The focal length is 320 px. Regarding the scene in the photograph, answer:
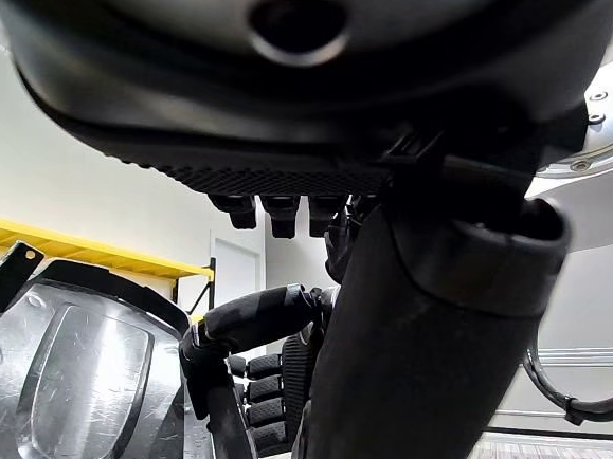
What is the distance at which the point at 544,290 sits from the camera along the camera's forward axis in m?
0.065

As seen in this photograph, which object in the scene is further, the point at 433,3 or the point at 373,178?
the point at 373,178

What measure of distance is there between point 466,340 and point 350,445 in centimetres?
4.0

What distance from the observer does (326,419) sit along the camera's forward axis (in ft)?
0.268

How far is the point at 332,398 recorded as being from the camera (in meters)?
0.079

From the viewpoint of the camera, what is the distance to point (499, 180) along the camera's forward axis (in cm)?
6.4

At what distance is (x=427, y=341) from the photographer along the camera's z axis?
0.069 metres

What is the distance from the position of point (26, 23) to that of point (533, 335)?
0.106m

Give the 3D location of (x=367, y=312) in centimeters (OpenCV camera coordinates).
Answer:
(1.4, 1.9, 7.1)

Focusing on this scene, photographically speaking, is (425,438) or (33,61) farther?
(425,438)

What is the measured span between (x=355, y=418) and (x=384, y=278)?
37 mm

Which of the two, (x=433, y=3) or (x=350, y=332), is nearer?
(x=433, y=3)

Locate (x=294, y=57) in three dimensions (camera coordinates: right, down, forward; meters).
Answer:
(-0.002, -0.027, 0.052)

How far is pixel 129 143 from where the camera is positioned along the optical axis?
0.061 m

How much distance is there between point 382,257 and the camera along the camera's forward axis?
6.8 cm

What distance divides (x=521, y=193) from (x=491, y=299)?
23 mm

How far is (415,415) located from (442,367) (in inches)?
0.54

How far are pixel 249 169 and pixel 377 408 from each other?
0.063 m

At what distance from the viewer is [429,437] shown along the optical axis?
7.3cm

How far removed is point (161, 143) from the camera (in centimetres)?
6.2

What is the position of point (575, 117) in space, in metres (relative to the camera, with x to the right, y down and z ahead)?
(0.053, -0.022, 0.063)
